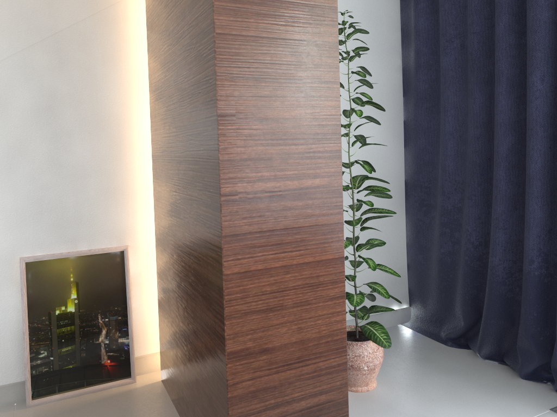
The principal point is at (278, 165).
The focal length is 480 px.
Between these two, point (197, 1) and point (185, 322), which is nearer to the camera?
point (197, 1)

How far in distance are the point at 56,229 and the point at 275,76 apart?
1.46m

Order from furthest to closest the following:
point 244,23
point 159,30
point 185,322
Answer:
point 159,30 → point 185,322 → point 244,23

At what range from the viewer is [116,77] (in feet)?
8.10

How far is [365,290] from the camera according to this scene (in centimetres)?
303

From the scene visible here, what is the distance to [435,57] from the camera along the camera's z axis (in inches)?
114

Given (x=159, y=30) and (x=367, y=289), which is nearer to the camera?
(x=159, y=30)

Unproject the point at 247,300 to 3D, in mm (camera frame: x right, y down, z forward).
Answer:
(-99, 435, 1547)

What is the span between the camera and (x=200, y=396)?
181 centimetres

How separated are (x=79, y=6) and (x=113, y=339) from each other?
1.68 metres

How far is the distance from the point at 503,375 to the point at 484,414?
0.41 meters

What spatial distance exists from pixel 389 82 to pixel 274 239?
1834mm

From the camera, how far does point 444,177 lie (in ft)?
9.18

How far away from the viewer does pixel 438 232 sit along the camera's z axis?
9.44ft

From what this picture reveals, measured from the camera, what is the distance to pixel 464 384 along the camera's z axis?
2.34 metres

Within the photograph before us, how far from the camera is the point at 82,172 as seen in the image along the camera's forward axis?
241 cm

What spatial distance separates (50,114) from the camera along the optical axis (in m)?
2.34

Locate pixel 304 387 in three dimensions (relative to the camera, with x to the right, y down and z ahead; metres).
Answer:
(0.09, 0.76, 1.65)

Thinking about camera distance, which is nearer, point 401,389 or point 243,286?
point 243,286

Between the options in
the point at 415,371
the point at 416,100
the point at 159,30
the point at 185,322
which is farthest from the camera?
the point at 416,100

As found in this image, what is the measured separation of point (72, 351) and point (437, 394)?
1764 millimetres

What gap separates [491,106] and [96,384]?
8.15ft

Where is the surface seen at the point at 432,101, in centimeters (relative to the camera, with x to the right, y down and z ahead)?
(94, -39, 292)
